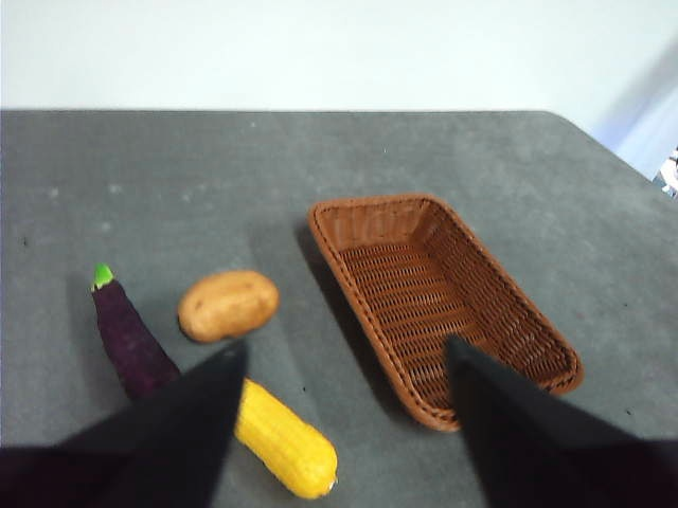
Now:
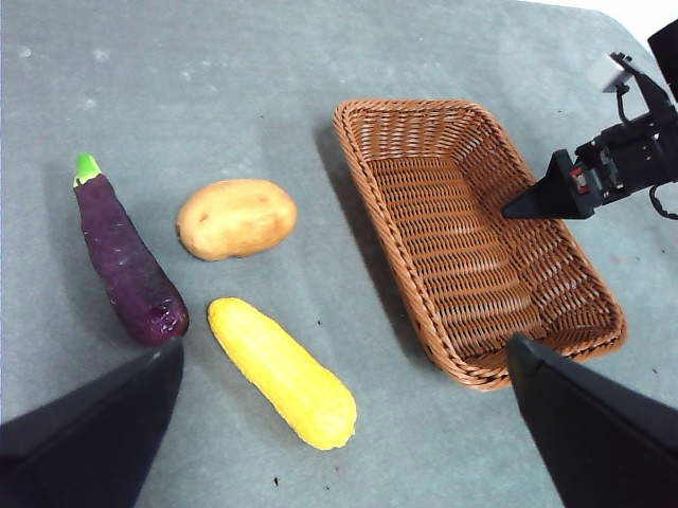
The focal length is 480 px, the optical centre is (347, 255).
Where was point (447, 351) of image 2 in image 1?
[414, 398]
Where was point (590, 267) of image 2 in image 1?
[543, 319]
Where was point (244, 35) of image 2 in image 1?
[234, 162]
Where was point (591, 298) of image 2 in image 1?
[548, 347]
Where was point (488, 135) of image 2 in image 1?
[444, 219]
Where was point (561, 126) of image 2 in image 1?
[517, 207]
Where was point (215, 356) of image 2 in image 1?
hidden
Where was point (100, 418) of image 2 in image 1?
on the gripper
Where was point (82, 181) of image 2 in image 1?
[98, 287]
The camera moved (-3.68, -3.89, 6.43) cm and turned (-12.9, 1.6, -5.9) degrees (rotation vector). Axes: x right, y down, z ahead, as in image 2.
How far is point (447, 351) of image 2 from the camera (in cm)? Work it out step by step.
Same point in image 1: (414, 398)
Lens distortion: small
With the camera's turn undone = (414, 398) rotated by (12.9, -1.6, 5.9) degrees = (389, 291)
Shift in y = 291 - 351 = -60 px
Pixels from centre = 291 - 255 = 36 px
Depth = (focal length × move down - pixels from centre × move ahead) / shift = (480 × (-3.89) - 36 × 6.43) / (-60) = (-1867.2 - 231.48) / (-60) = -2098.68 / (-60) = 35.0 cm
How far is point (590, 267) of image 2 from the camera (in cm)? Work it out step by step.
Same point in image 1: (543, 319)
Lens distortion: small
With the camera's turn undone = (543, 319) rotated by (12.9, -1.6, 5.9) degrees = (524, 229)
Shift in x = 524 - 590 = -66 px
Pixels from centre = 524 - 347 = 177 px
Depth = (focal length × move right - pixels from centre × move ahead) / shift = (480 × (-3.68) - 177 × 6.43) / (-66) = (-1766.4 - 1138.11) / (-66) = -2904.51 / (-66) = 44.0 cm
